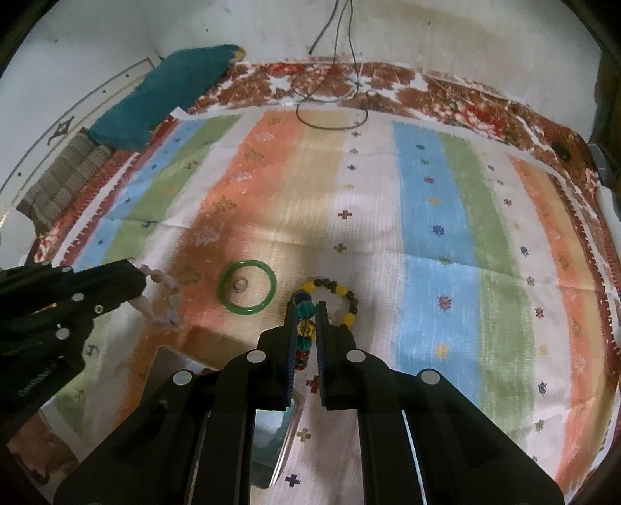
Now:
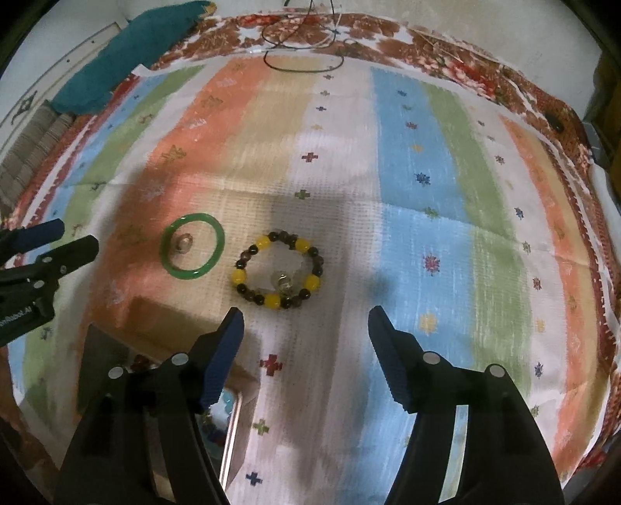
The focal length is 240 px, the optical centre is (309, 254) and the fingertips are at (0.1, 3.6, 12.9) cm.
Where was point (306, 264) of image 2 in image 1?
[344, 304]
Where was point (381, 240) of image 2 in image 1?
[404, 284]
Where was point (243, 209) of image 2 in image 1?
[291, 259]
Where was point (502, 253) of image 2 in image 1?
[507, 289]
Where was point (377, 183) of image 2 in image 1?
[400, 236]
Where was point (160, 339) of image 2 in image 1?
[218, 363]
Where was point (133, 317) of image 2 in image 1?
[191, 343]
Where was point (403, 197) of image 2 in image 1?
[422, 246]
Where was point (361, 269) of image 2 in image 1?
[387, 309]
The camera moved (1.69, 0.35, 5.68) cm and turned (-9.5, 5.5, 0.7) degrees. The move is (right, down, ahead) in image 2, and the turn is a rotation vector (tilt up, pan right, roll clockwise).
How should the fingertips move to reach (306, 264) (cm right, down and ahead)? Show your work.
Match in image 1: (344, 304)
Lens distortion: small
Without the rotation = (344, 304) rotated by (9.5, -5.5, -0.7) degrees = (321, 263)
Parallax in x = 321 - 306 = 15 px
Pixels from centre = 321 - 309 = 12 px
Depth = (focal length * move right - pixels from centre * move ahead) / parallax = (240 * 1.69 - 12 * 5.68) / 15 = (405.6 - 68.16) / 15 = 337.44 / 15 = 22.5 cm
Right of the camera = (x - centre x) * depth / focal length = (306 - 309) * 22.5 / 240 = -0.3 cm
Down from the camera = (y - centre y) * depth / focal length = (264 - 254) * 22.5 / 240 = 0.9 cm
From the fingertips = (right, down, depth) - fingertips = (-0.3, 0.9, 22.5) - (0.1, 3.6, 12.9) = (-0.4, -2.7, 9.6) cm
If I closed now, would that point be between the fingertips? no
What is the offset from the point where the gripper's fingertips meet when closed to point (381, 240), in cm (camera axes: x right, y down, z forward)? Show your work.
Match in image 1: (404, 284)
Lens distortion: small
Without the rotation = (404, 284) rotated by (9.5, -5.5, -0.7) degrees = (378, 243)
Parallax in x = 378 - 381 = -3 px, too small to triangulate
Estimated depth ~ 22.6 cm
Right of the camera ~ 7.0 cm
Down from the camera ~ -1.3 cm
From the fingertips = (right, down, depth) - fingertips = (7.0, -1.3, 22.6) - (0.1, 3.6, 12.9) = (6.9, -4.9, 9.7) cm
If I closed now, would that point be between the fingertips? no
